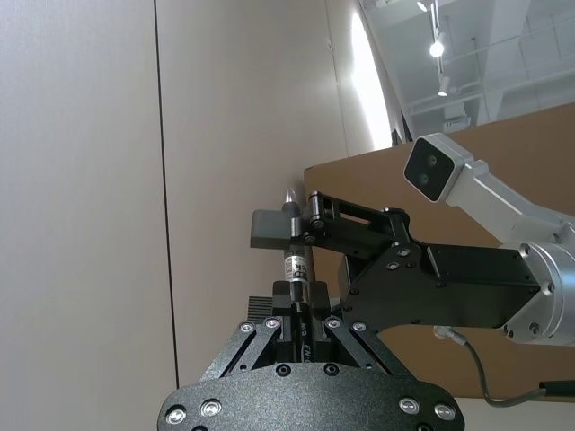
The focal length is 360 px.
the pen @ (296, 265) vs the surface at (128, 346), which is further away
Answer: Measured from the camera, the farther of the pen @ (296, 265) and the surface at (128, 346) is the surface at (128, 346).
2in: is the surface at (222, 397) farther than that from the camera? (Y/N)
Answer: Y
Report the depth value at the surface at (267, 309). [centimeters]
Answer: Seen from the camera, the surface at (267, 309) lies at a depth of 16.4cm.
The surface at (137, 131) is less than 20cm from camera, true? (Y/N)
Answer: N
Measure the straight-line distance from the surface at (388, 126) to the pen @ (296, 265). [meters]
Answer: In the real scene, the surface at (388, 126) and the pen @ (296, 265) are separated by 2.459m, point to point.
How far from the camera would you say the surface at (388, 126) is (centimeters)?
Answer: From the viewpoint of this photo, the surface at (388, 126) is 243.4cm away.
